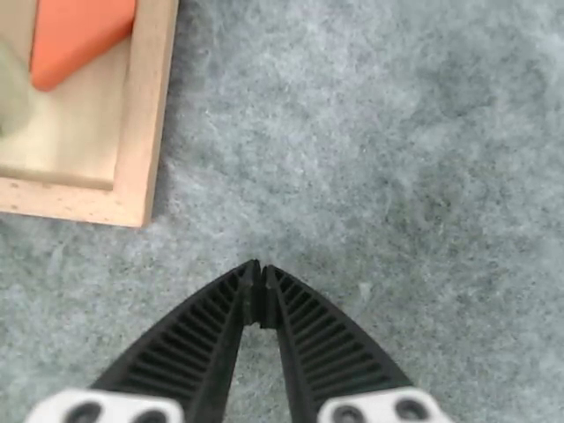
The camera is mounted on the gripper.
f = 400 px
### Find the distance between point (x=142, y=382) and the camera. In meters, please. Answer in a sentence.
The z-distance from the camera to point (x=142, y=382) is 0.080 m.

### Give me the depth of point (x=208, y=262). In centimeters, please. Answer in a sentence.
The distance between the lens and point (x=208, y=262) is 13.1 cm.

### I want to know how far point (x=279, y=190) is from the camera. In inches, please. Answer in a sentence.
The estimated depth of point (x=279, y=190) from the camera is 5.2 in.

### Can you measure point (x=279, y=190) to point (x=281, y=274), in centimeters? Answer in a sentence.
The distance of point (x=279, y=190) from point (x=281, y=274) is about 2.9 cm.

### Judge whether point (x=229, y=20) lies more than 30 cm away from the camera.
Nope.

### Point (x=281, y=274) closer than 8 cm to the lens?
Nope.

